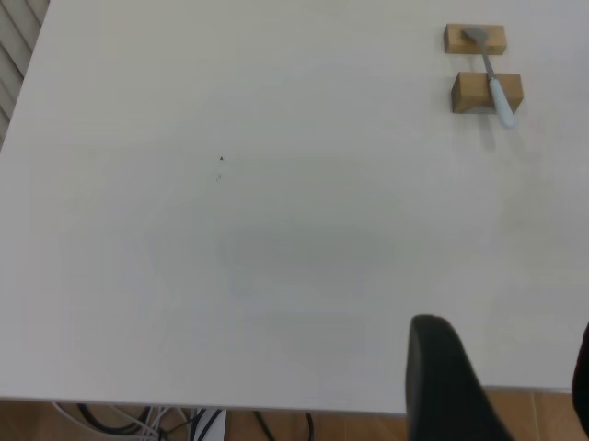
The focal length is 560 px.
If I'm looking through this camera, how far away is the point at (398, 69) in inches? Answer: 23.9
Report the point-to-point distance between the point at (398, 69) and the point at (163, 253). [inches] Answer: 12.4
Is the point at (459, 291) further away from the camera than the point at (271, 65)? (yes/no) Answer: no
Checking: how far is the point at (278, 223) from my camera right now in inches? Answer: 20.7
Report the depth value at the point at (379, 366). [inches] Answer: 18.4
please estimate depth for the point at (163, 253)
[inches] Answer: 20.2
